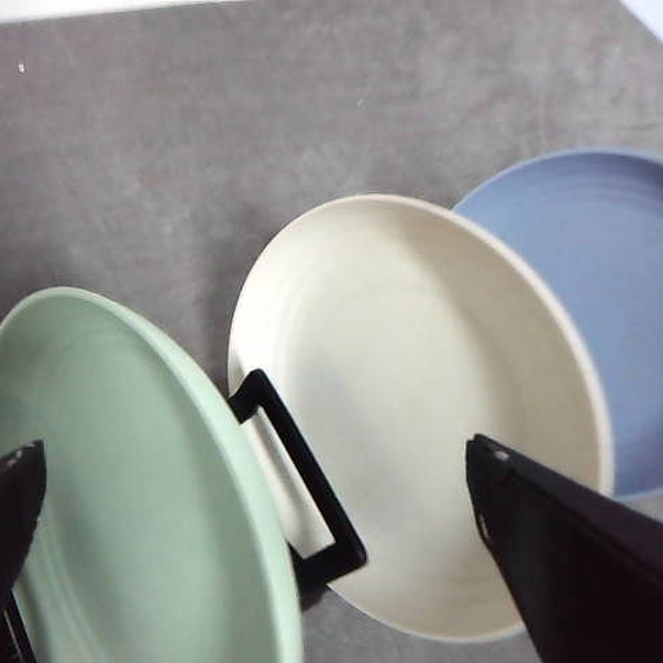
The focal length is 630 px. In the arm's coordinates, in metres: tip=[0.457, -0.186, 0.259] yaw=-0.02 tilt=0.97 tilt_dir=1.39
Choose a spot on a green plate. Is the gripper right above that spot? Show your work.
Green plate: pixel (159, 562)
Spot straight below the gripper: (178, 611)
Offset right in the picture ≈ -0.008 m
Offset up in the picture ≈ 0.017 m
Picture right, in the arm's axes = (cos(yaw), sin(yaw)) = (cos(-0.02), sin(-0.02)) = (1.000, -0.020)
Picture up, in the arm's axes = (-sin(yaw), cos(yaw)) = (0.020, 1.000)
Move = offset right * picture right + offset up * picture up = -0.008 * (1.000, -0.020) + 0.017 * (0.020, 1.000) = (-0.008, 0.017) m
New position = tip + move = (0.457, -0.186) + (-0.008, 0.017) = (0.449, -0.169) m
Length of the move = sqrt((-0.008)^2 + 0.017^2) = 0.019 m
Lined up (within 0.02 m)? 0.019 < 0.02, so yes
